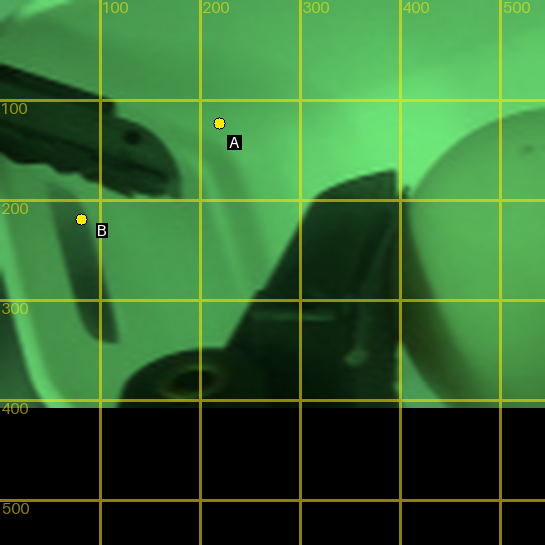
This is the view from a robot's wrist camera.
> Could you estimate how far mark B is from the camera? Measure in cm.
23.9
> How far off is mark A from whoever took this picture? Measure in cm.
26.4
